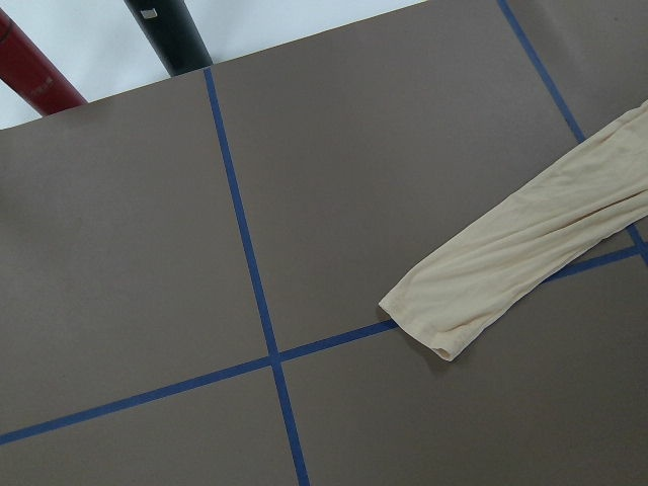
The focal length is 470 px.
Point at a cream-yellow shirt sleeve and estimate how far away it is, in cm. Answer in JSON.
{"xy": [516, 254], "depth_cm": 48.3}
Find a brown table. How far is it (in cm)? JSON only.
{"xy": [123, 254], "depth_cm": 53.7}
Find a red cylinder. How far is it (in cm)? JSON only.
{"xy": [35, 71], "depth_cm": 60.0}
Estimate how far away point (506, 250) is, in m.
0.485
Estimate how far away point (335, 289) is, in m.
0.497
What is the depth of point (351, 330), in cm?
48.1
